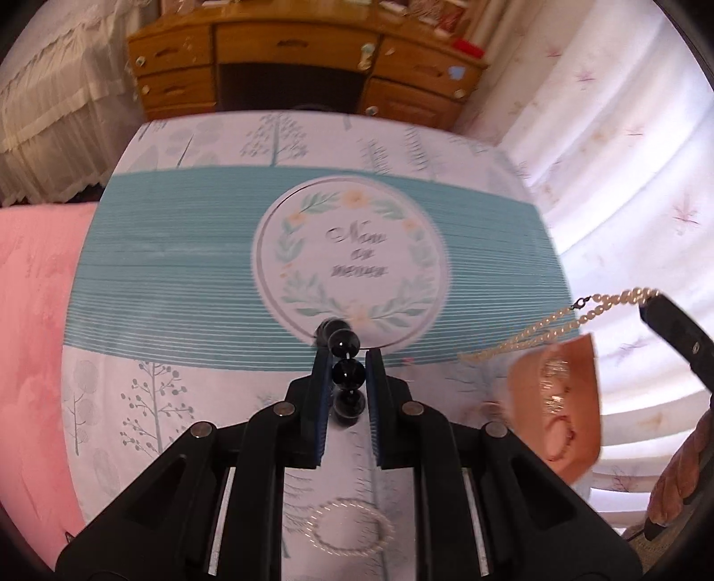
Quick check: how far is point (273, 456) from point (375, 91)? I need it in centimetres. roughly 95.5 cm
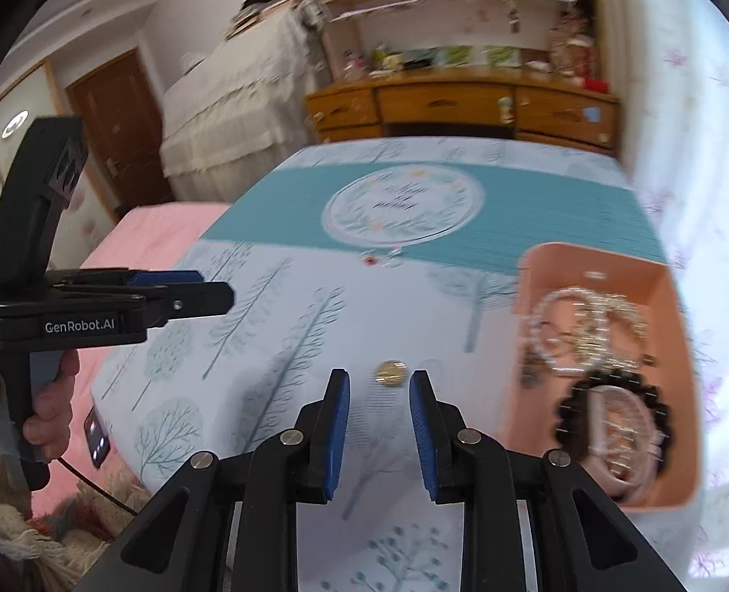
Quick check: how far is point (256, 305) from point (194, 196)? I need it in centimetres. roughly 211.2 cm
